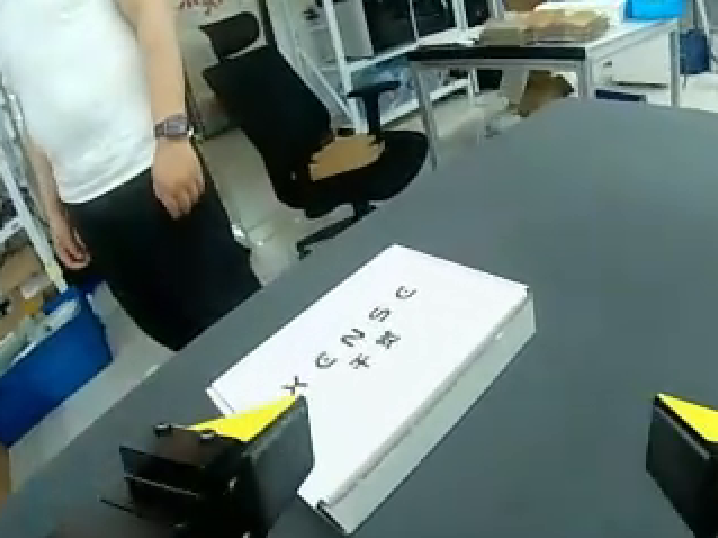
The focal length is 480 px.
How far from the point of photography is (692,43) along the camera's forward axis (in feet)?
8.985

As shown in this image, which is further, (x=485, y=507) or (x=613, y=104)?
(x=613, y=104)

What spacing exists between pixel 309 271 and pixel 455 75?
3.276 meters

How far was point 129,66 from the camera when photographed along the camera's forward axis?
27.53 inches

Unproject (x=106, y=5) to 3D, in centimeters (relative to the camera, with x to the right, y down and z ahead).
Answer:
(-46.7, -42.5, 64.3)

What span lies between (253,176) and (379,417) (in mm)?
3095

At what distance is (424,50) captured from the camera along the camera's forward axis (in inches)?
63.13

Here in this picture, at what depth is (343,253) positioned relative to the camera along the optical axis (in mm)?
519

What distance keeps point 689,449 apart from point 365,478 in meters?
0.201

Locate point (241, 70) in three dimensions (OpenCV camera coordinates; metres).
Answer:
(-0.471, -0.720, 1.642)

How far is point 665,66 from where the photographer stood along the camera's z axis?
2.592m

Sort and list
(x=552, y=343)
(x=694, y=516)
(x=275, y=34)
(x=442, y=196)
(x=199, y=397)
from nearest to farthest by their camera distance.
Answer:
1. (x=694, y=516)
2. (x=552, y=343)
3. (x=199, y=397)
4. (x=442, y=196)
5. (x=275, y=34)

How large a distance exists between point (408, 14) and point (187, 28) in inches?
57.30

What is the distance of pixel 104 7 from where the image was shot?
64.2 cm

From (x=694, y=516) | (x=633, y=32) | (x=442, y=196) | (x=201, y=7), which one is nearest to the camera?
(x=694, y=516)

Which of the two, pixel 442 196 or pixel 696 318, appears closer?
pixel 696 318

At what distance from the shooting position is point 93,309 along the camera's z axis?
1961 mm

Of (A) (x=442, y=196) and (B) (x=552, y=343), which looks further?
(A) (x=442, y=196)

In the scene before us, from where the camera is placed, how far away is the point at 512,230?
45.4cm

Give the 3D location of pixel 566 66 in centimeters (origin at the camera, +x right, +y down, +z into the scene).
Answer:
(58.0, -59.5, 119.3)

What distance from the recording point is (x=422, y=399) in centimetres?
27.5

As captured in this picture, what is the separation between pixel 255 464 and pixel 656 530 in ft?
0.713

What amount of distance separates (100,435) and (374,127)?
1666 mm
